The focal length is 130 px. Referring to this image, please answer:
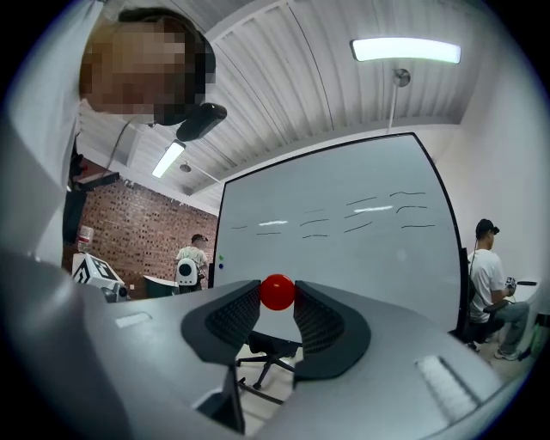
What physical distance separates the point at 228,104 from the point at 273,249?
1960mm

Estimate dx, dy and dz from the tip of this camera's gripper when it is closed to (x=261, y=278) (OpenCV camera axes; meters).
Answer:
(-0.062, 0.232, 0.473)

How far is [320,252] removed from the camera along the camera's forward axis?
49.9 cm

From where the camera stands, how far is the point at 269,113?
1530mm

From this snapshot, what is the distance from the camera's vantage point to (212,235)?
11.868ft

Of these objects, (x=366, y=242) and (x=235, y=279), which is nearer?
(x=366, y=242)

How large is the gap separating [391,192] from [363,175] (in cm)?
13.8

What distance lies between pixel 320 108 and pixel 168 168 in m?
3.236

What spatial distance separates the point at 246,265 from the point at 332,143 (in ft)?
6.811

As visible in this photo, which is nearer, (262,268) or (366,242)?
(366,242)

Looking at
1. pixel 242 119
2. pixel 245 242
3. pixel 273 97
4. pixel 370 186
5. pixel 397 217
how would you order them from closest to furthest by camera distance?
pixel 397 217
pixel 370 186
pixel 245 242
pixel 273 97
pixel 242 119

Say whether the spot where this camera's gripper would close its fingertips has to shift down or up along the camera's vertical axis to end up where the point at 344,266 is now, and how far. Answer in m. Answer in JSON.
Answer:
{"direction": "down", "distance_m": 0.128}

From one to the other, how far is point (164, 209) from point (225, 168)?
1841 mm

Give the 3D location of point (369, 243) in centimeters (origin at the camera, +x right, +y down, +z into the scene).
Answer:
(34.7, 9.3, 42.1)

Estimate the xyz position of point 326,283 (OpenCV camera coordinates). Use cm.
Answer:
(19.1, 24.7, 45.0)

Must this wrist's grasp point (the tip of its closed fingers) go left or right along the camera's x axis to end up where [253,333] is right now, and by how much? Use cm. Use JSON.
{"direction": "left", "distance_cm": 10.2}

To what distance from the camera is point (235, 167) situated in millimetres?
2520

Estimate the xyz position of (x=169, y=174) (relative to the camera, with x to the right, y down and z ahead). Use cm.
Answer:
(-254.8, -107.1, 250.4)

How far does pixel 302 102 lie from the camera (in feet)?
4.480

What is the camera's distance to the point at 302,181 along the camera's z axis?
63.5 centimetres

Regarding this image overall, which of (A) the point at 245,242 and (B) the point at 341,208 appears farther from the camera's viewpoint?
(A) the point at 245,242

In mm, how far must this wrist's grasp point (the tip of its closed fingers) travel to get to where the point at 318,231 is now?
459

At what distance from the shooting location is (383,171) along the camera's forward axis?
0.458 m

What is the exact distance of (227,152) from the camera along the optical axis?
7.219 feet

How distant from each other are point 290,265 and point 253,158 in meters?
2.307

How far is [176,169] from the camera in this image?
7.928ft

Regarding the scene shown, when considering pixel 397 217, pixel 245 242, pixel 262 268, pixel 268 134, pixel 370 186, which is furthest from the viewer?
pixel 268 134
